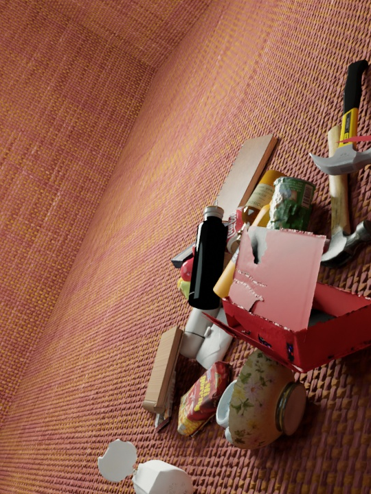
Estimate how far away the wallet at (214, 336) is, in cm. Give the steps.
Edge pixels: (224, 311), (198, 362)
Physical size parallel to the image plane ~ 11.0 cm
Size in the image = sqrt((224 - 198)**2 + (362 - 311)**2) = 57 px
Focal length ~ 630 px
Depth = focal length * physical size / size in the image = 630 * 11.0 / 57 = 121.6 cm
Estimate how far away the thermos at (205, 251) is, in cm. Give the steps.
Edge pixels: (214, 205), (204, 310)
Physical size parallel to the image plane ~ 21.2 cm
Size in the image = sqrt((214 - 204)**2 + (310 - 205)**2) = 105 px
Depth = focal length * physical size / size in the image = 630 * 21.2 / 105 = 127.2 cm
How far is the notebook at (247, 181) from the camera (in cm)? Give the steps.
Edge pixels: (266, 135), (224, 220)
Physical size parallel to the image plane ~ 22.6 cm
Size in the image = sqrt((266 - 224)**2 + (220 - 135)**2) = 95 px
Depth = focal length * physical size / size in the image = 630 * 22.6 / 95 = 149.9 cm
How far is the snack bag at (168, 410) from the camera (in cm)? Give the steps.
Edge pixels: (176, 375), (155, 431)
Physical size parallel to the image plane ~ 12.3 cm
Size in the image = sqrt((176 - 155)**2 + (431 - 375)**2) = 60 px
Depth = focal length * physical size / size in the image = 630 * 12.3 / 60 = 129.2 cm
